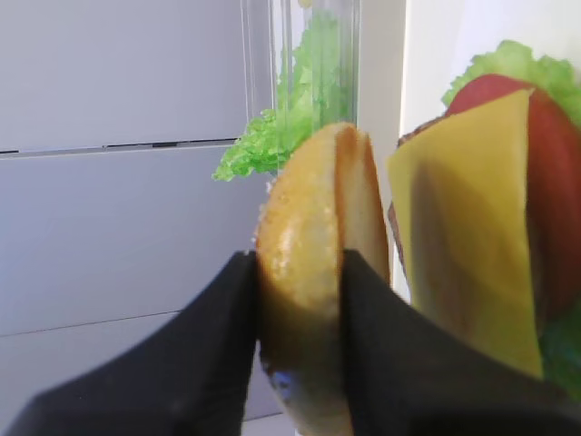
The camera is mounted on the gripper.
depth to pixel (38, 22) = 72.8 centimetres
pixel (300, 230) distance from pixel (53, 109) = 80.4 centimetres
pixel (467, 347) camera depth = 7.1 centimetres
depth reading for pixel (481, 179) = 13.0 centimetres
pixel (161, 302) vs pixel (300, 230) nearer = Pixel (300, 230)
